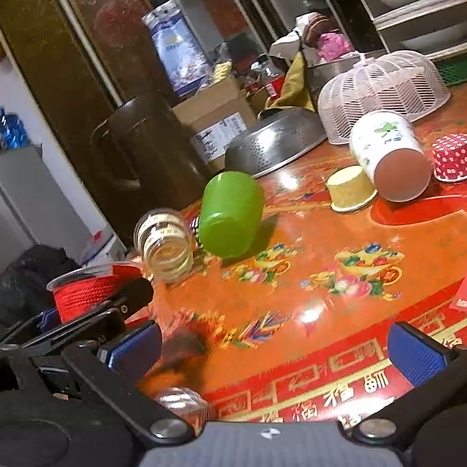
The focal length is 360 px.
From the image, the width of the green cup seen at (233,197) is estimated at seven centimetres.
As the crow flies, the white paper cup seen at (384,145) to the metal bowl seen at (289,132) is thirty-seven centimetres.
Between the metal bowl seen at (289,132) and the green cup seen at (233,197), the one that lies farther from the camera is the metal bowl.
